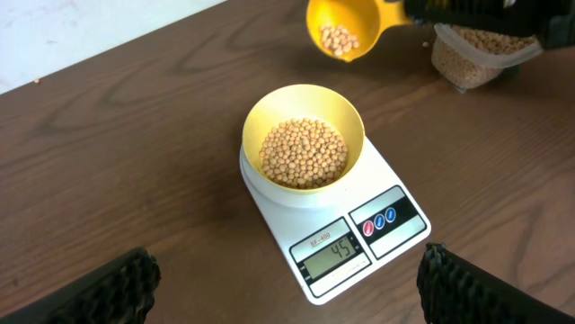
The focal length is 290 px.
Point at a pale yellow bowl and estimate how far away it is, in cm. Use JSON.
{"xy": [298, 100], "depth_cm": 32.2}
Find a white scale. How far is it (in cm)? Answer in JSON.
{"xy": [344, 229], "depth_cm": 30.7}
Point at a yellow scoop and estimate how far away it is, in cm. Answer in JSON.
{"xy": [366, 16], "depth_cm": 23.4}
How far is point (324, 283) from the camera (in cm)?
28.9
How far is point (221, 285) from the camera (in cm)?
30.5
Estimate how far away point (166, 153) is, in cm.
37.8
